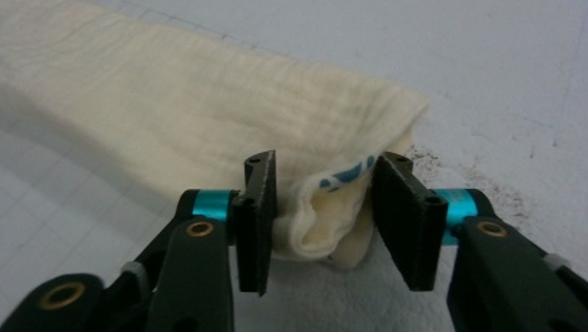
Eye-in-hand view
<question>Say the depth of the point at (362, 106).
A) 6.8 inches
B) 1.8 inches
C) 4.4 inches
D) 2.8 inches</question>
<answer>C) 4.4 inches</answer>
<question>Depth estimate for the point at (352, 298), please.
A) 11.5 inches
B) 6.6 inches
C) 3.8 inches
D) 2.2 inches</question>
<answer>C) 3.8 inches</answer>
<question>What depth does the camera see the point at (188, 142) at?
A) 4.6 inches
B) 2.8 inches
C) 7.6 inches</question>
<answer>A) 4.6 inches</answer>
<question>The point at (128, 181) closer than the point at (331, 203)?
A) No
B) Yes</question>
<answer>A) No</answer>
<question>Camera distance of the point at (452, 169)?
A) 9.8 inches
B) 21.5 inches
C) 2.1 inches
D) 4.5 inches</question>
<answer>D) 4.5 inches</answer>
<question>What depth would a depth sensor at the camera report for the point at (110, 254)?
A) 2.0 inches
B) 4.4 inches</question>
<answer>B) 4.4 inches</answer>
